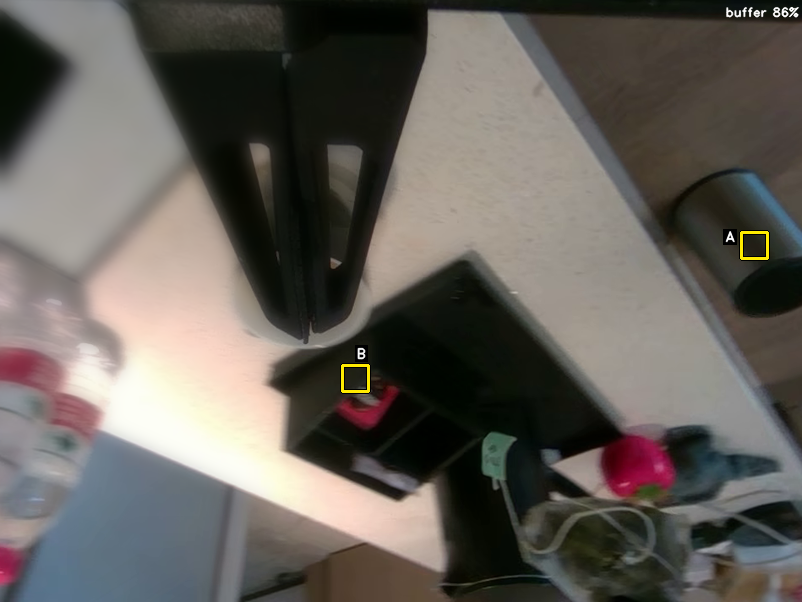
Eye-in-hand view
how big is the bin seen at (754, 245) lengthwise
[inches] 15.6
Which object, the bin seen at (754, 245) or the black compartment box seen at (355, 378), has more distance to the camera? bin
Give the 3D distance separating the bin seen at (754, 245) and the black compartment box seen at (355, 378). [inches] 49.8
